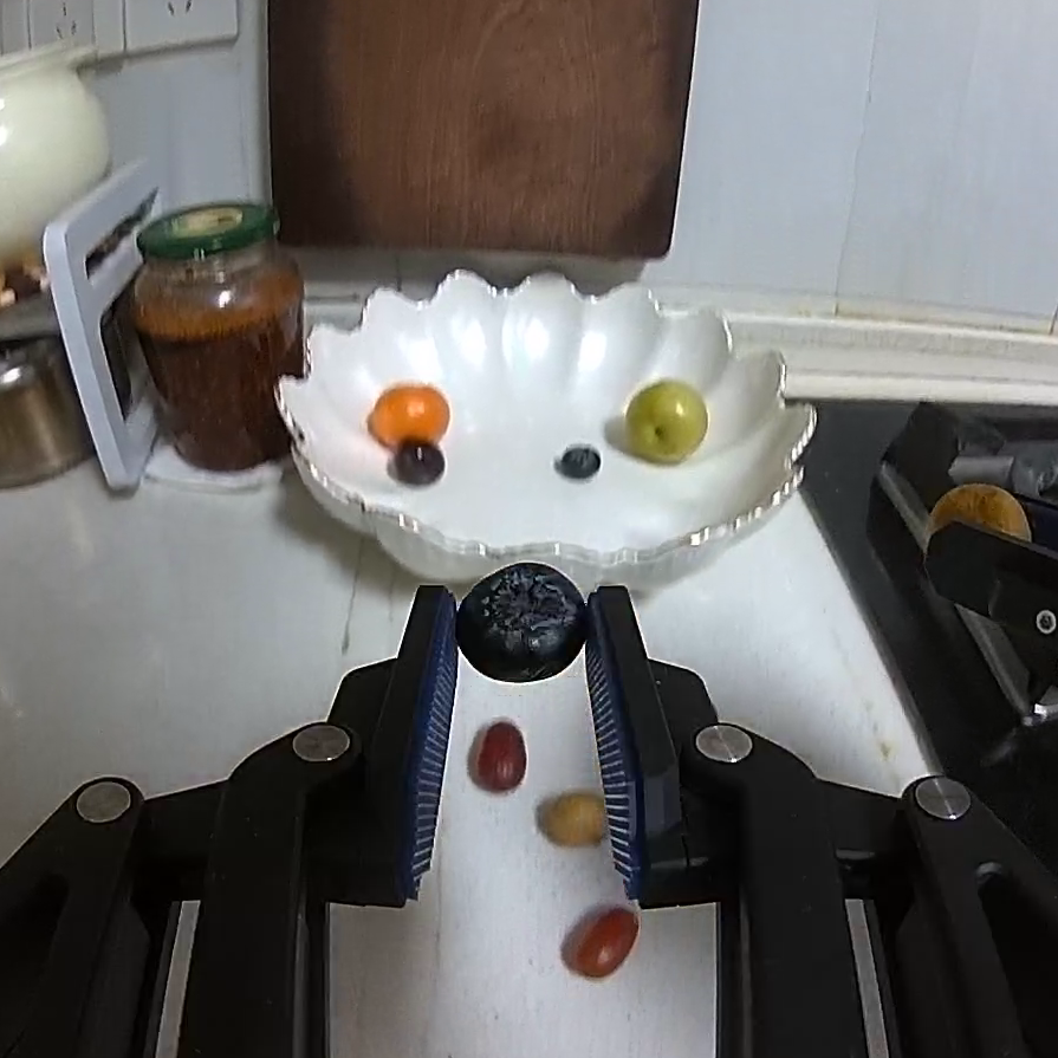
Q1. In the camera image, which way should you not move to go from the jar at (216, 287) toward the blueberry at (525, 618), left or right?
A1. Left

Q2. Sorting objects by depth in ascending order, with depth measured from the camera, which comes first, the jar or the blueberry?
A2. The blueberry

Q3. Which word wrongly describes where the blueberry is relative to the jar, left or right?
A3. Left

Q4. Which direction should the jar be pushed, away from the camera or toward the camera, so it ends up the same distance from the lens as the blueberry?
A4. Toward the camera

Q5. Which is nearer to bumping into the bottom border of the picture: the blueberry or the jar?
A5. The blueberry

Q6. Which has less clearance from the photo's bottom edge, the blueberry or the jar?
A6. The blueberry

